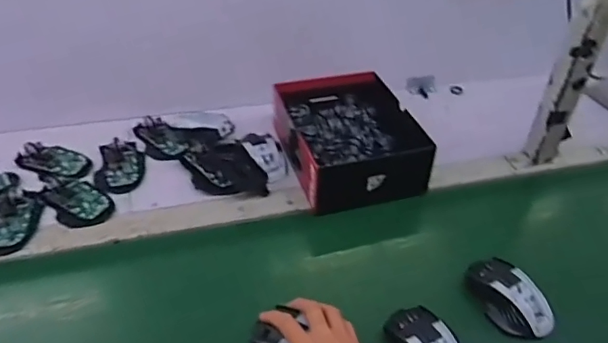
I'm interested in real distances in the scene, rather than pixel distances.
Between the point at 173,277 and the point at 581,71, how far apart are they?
0.644m

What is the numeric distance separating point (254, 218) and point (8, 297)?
1.045ft

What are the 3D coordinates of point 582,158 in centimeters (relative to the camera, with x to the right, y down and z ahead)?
(49.2, -2.3, 90.0)

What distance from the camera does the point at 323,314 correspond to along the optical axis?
0.576 metres

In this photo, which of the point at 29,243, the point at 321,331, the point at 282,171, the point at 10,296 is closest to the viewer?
the point at 321,331

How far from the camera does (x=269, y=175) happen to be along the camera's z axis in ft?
2.666

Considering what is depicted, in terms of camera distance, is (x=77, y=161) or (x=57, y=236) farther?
(x=77, y=161)

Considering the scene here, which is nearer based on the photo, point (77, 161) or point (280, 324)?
point (280, 324)

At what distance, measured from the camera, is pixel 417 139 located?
78.4 cm

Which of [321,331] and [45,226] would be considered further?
[45,226]

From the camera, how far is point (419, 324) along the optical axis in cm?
57.9

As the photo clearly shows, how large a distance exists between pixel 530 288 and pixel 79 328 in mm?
548

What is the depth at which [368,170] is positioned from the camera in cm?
73.9

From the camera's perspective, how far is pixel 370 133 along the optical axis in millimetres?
891

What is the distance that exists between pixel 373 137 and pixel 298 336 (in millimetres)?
430

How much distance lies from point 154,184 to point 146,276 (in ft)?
0.515

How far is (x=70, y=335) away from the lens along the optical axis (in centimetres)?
62.7

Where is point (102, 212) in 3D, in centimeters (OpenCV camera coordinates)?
(-28.2, 5.8, 74.6)

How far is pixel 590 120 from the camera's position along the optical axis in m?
1.011

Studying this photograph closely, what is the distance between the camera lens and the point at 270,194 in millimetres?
787

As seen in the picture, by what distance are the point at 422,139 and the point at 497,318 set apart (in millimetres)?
281

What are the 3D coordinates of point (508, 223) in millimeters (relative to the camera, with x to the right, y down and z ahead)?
(384, 97, 961)

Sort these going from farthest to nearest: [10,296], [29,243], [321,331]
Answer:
1. [29,243]
2. [10,296]
3. [321,331]
